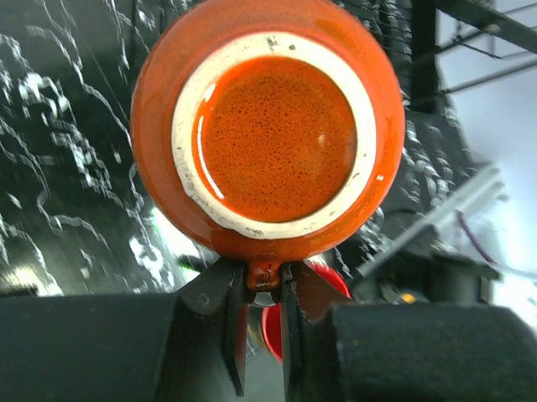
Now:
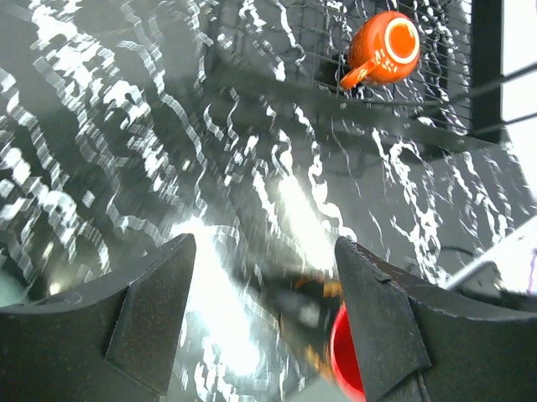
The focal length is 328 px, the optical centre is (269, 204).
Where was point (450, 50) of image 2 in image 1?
[391, 17]
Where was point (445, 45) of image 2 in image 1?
[387, 12]
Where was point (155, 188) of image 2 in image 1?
[88, 185]
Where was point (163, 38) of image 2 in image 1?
[73, 22]
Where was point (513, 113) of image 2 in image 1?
[453, 78]
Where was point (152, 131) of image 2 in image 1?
[73, 125]
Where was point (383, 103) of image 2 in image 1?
hidden
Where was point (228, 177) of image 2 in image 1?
hidden
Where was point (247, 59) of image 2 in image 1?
hidden
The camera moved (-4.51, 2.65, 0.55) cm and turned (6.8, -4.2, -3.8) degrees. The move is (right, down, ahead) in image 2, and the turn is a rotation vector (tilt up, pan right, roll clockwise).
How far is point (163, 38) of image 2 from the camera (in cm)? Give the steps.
Same point in image 1: (73, 22)
Lens distortion: small
With the camera's turn undone = (73, 22) rotated by (-6.8, 4.2, 3.8) degrees = (124, 65)
Parallax in x = 124 - 163 = -39 px
Pixels from centre = 124 - 269 = -145 px
Depth = (focal length · move right - pixels from centre · move ahead) / parallax = (328 · (-4.51) - (-145) · 0.55) / (-39) = (-1479.28 - (-79.75)) / (-39) = -1399.53 / (-39) = 35.9 cm
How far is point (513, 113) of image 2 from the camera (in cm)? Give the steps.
Same point in image 1: (453, 78)
Lens distortion: small
With the camera's turn undone = (453, 78) rotated by (-6.8, 4.2, 3.8) degrees = (485, 129)
Parallax in x = 485 - 513 = -28 px
Pixels from centre = 485 - 269 = 216 px
Depth = (focal length · move right - pixels from centre · move ahead) / parallax = (328 · (-4.51) - 216 · 0.55) / (-28) = (-1479.28 - 118.8) / (-28) = -1598.08 / (-28) = 57.1 cm
